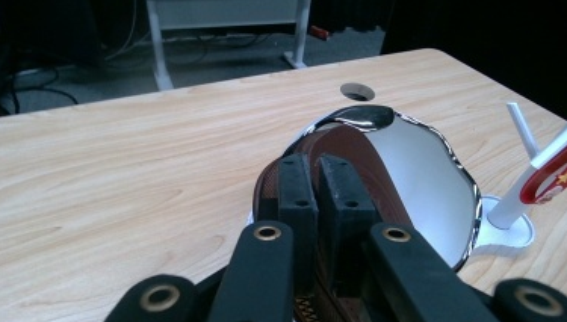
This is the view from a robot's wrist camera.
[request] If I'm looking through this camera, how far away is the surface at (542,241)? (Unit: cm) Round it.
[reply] 30
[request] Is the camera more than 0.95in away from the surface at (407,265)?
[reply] Yes.
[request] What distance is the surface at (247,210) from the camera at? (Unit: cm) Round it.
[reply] 29
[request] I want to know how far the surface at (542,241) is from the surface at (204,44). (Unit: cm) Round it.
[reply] 204
